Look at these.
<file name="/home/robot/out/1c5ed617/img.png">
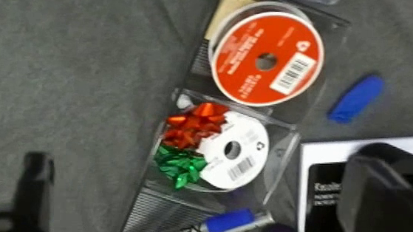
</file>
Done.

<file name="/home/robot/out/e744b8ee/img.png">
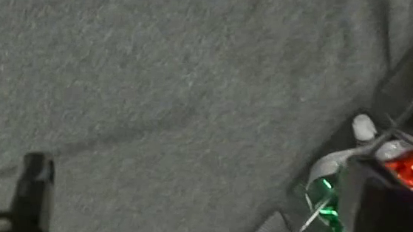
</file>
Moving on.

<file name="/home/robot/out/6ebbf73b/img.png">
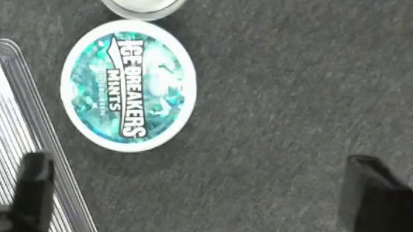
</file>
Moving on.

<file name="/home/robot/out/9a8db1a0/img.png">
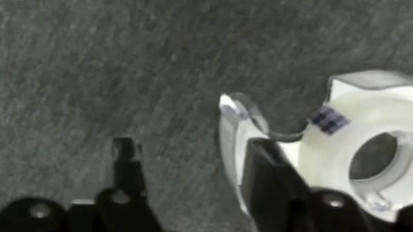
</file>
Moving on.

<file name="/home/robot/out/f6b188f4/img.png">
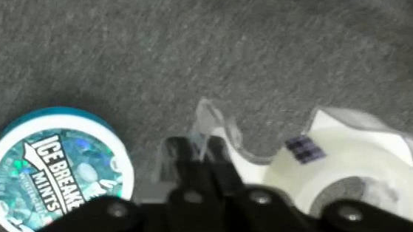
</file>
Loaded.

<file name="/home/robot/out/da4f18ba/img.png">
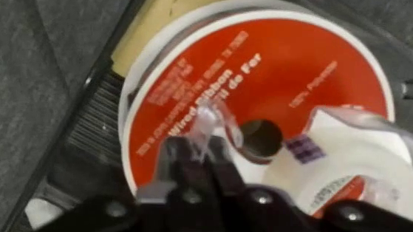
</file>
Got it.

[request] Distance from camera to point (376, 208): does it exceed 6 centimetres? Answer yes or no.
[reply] Yes.
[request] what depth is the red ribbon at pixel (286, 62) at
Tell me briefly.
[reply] About 19.8 centimetres.
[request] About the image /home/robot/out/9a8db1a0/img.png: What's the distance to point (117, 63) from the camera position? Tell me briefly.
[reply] Maybe 17.4 centimetres.
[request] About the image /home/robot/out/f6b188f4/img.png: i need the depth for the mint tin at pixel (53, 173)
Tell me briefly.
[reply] Looks like 26.4 centimetres.
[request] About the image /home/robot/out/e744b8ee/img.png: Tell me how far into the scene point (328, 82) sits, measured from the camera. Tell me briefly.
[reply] About 46.6 centimetres from the camera.
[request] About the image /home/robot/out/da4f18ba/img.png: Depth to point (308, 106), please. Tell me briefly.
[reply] About 20.4 centimetres.
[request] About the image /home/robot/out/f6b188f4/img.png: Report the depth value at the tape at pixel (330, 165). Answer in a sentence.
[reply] Its depth is about 17.3 centimetres.
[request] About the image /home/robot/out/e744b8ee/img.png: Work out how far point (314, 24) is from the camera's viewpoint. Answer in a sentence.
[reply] The depth is 43.8 centimetres.
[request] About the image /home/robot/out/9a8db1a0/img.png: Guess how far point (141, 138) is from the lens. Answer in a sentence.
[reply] I'd estimate 18.2 centimetres.
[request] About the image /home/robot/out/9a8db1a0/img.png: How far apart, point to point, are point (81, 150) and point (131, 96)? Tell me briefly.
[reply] Straight line: 2.5 centimetres.
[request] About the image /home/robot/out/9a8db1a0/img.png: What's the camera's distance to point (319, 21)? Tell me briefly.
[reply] Estimated at 18.2 centimetres.
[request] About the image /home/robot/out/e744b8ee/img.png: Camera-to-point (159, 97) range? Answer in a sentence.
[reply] Point (159, 97) sits about 44.6 centimetres away.
